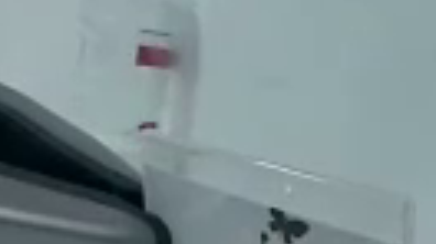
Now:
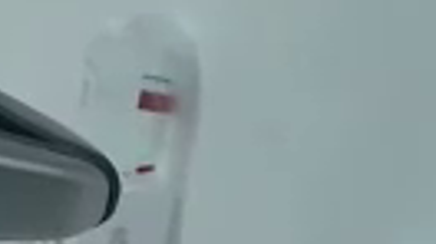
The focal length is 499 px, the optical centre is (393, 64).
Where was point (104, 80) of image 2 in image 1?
[101, 37]
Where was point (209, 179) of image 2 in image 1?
[213, 133]
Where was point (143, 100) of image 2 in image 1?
[142, 55]
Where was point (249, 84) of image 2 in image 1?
[249, 32]
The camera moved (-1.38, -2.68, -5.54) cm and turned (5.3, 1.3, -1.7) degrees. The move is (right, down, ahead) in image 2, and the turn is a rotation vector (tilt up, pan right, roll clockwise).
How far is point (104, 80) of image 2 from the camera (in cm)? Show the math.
Match in image 1: (101, 37)
Lens distortion: too large to triangulate
Depth by eye ≈ 123.7 cm
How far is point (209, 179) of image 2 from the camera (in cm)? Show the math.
Match in image 1: (213, 133)
Lens distortion: too large to triangulate
Depth by eye ≈ 126.4 cm
